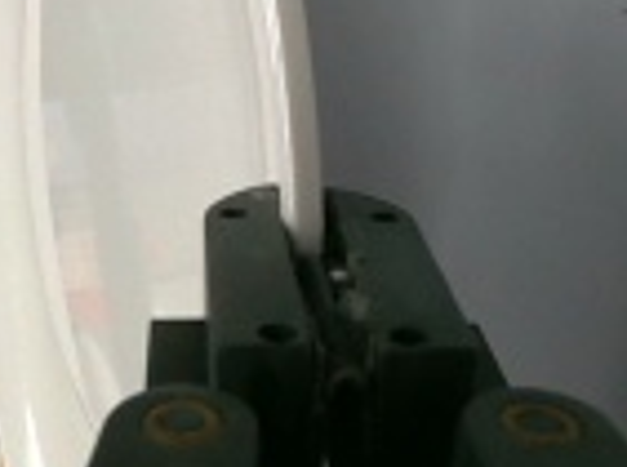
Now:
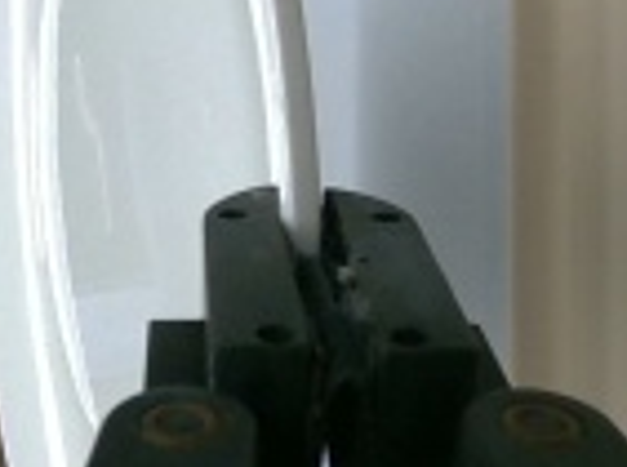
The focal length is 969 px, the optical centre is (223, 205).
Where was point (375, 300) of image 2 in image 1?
on the gripper
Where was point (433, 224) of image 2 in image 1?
out of view
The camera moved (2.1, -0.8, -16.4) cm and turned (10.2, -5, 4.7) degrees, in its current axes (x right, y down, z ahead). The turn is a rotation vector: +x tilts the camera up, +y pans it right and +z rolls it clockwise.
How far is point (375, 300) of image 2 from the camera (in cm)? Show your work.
In image 1: it moves with the camera, so can't triangulate
Depth ≈ 8.8 cm
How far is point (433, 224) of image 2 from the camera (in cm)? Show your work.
In image 1: out of view, so can't triangulate
Depth ≈ 28.2 cm
